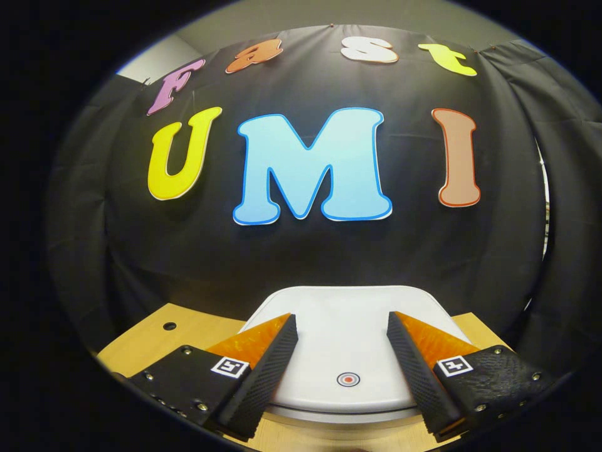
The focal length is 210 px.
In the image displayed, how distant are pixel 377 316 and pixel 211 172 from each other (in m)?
0.497

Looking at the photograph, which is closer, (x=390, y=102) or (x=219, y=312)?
(x=390, y=102)

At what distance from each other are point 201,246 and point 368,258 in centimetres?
43.2

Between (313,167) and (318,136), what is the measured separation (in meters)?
0.083

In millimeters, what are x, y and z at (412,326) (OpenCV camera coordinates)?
(73, 80, 105)

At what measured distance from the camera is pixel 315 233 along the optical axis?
42.3cm

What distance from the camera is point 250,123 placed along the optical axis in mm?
425

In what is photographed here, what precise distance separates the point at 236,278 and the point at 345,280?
11.20 inches

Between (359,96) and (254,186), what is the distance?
350 mm

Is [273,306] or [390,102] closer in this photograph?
[273,306]

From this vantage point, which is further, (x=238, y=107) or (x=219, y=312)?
(x=219, y=312)

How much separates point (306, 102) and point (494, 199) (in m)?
0.589

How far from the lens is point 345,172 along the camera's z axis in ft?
1.259

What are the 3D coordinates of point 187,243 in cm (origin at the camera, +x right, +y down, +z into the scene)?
(-33.0, 5.3, 50.5)

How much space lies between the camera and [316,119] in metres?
0.398

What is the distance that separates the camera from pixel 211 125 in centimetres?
45.4

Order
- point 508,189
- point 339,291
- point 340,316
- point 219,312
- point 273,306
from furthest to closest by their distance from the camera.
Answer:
point 219,312 > point 508,189 > point 339,291 > point 273,306 > point 340,316

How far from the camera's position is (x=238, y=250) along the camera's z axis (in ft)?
1.551

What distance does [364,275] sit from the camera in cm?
43.4

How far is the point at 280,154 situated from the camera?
0.409 m

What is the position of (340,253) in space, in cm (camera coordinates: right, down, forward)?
(8.5, 7.0, 42.7)

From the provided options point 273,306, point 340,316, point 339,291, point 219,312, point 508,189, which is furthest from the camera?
point 219,312

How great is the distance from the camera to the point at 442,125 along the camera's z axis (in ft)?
1.102
